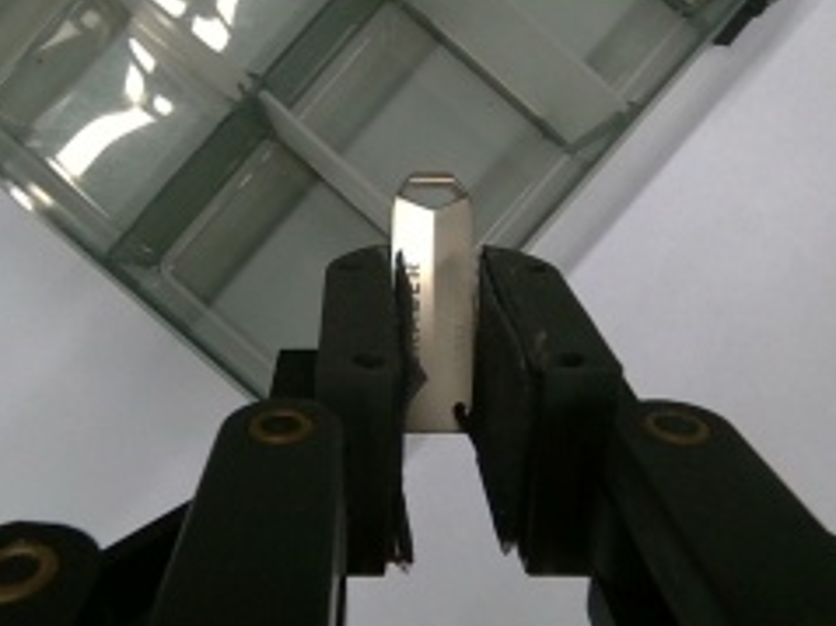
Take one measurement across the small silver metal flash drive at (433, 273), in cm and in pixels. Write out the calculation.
Physical size ≈ 3.4 cm
Opposite edges: (433, 173), (433, 431)
Size in pixels = 431 − 173 = 258 px
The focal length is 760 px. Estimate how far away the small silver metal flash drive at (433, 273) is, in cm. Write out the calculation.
Depth = focal length × physical size / size in pixels = 760 × 3.4 / 258 = 10.0 cm
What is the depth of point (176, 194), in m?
0.167
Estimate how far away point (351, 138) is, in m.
0.200
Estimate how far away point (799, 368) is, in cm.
20.6
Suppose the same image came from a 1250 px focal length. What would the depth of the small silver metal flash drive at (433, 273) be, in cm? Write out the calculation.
Depth = focal length × physical size / size in pixels = 1250 × 3.4 / 258 = 16.5 cm
